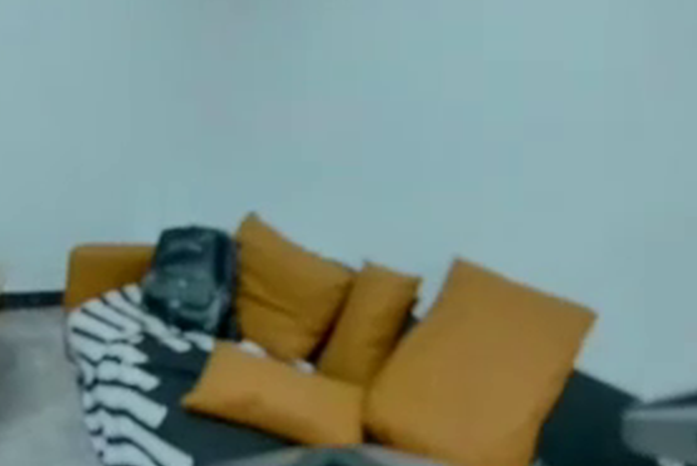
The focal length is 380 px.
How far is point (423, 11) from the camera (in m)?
1.04
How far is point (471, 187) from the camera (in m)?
0.99
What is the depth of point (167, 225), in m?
1.75
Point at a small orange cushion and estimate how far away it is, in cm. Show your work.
Position in the image: (273, 401)
Edge pixels: (203, 373), (364, 421)
Span in the image = √((364 - 203)² + (421 - 373)²) = 168 px
True span ≈ 34.4 cm
Distance = focal length · true span / span in the image = 380 · 34.4 / 168 = 77.8 cm
